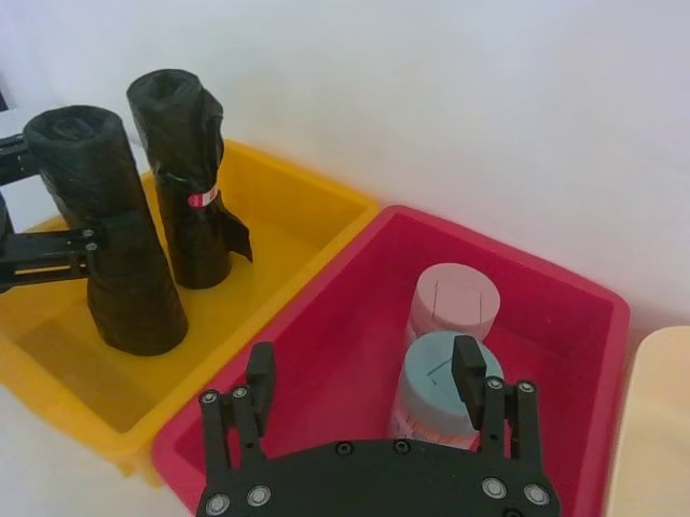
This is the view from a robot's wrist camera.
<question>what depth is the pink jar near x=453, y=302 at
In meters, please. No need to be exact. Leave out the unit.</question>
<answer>0.24</answer>
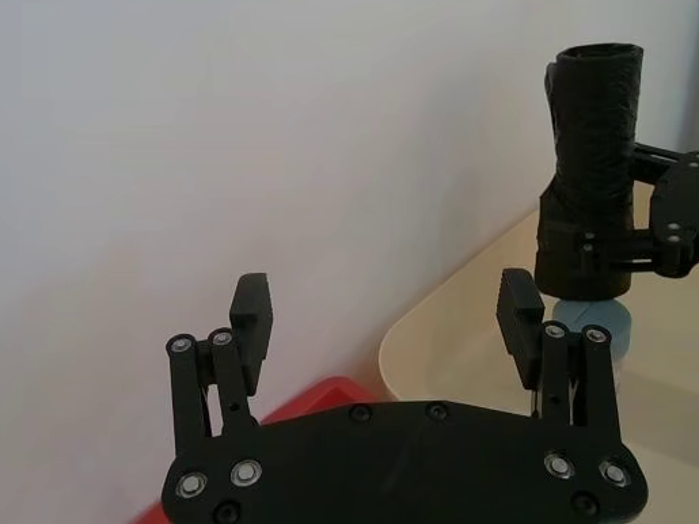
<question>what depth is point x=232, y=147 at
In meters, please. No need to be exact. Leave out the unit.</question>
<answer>0.26</answer>
